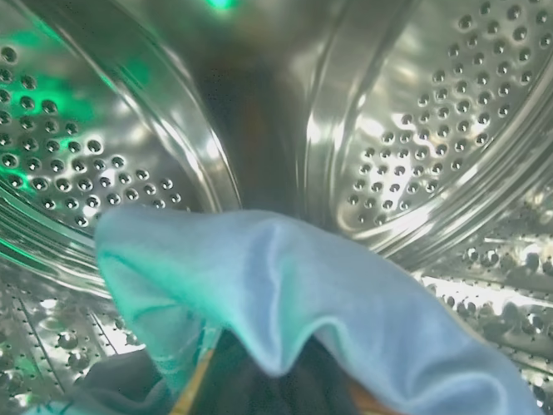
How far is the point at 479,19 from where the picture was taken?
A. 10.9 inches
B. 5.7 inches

A

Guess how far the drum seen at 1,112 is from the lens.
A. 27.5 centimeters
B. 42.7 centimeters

A

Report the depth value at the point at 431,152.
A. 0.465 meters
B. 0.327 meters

B

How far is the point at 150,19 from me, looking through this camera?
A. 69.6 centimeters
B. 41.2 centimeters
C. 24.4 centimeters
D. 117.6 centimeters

C

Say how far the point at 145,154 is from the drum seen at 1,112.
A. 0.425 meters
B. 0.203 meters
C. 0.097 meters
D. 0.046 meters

C

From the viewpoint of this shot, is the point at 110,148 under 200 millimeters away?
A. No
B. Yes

A

